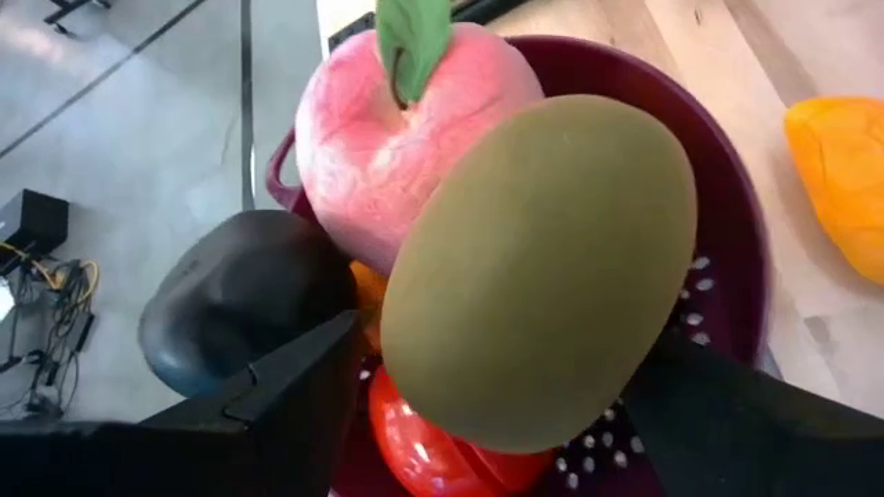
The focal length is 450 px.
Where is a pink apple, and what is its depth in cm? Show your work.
Pixel: (379, 151)
Edge pixels: (316, 212), (479, 26)
Size in pixels = √((479 - 316)² + (212 - 26)²) = 247 px
Physical size ≈ 6.4 cm
Depth = focal length · physical size / size in pixels = 450 · 6.4 / 247 = 11.7 cm
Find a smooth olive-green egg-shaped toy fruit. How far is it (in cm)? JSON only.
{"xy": [544, 260], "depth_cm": 6.8}
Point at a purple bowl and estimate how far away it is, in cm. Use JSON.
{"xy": [578, 66], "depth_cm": 13.5}
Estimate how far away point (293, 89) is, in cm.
191.6
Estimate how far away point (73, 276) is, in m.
2.275
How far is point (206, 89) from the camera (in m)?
2.235
